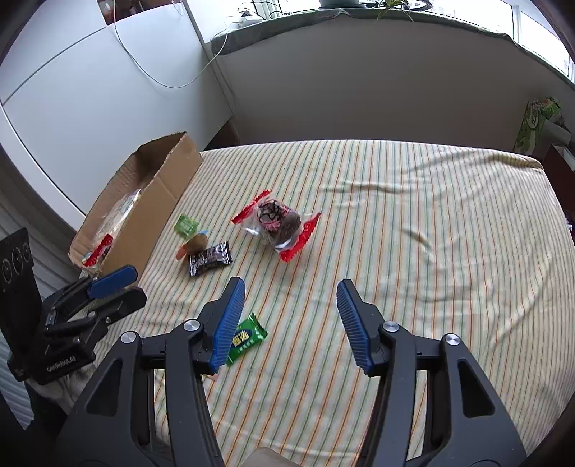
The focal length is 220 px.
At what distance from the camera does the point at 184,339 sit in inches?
2.57

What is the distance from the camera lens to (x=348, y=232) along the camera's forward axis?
0.208 meters

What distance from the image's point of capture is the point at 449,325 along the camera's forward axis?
131mm

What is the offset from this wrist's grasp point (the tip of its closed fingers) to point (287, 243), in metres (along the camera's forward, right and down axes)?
(0.076, -0.002, -0.021)

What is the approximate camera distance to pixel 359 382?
0.129m

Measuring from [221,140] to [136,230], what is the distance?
68.2cm

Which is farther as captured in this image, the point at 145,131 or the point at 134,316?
the point at 145,131

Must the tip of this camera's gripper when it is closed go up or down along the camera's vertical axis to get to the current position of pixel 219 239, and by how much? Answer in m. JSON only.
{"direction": "up", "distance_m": 0.023}

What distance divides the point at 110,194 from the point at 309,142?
37.1 centimetres

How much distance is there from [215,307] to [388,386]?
74mm

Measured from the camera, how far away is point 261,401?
0.442 feet

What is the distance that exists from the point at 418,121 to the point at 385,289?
0.652 meters

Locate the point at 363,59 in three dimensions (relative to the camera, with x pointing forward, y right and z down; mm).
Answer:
(464, 210, -471)

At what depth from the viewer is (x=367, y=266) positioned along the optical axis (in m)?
0.184

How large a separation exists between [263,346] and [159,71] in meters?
0.666

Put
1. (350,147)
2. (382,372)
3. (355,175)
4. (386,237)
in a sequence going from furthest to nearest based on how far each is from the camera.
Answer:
(350,147), (355,175), (386,237), (382,372)

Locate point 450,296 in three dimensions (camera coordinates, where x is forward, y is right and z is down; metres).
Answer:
(0.144, 0.137, 0.059)

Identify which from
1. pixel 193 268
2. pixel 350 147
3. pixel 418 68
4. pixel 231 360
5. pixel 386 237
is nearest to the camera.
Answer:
pixel 231 360

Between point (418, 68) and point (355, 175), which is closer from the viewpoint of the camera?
point (355, 175)

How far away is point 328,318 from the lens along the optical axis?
167 millimetres

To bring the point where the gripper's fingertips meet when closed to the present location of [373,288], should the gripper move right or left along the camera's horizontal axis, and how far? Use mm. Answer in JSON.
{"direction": "right", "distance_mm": 70}

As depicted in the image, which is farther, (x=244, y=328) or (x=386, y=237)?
(x=386, y=237)

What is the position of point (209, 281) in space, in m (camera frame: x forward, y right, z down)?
(0.214, -0.081, 0.057)

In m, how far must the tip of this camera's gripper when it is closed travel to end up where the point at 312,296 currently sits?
0.061

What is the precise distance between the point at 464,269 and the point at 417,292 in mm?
55

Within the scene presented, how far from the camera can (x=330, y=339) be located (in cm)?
15.5

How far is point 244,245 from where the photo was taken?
23.0 cm
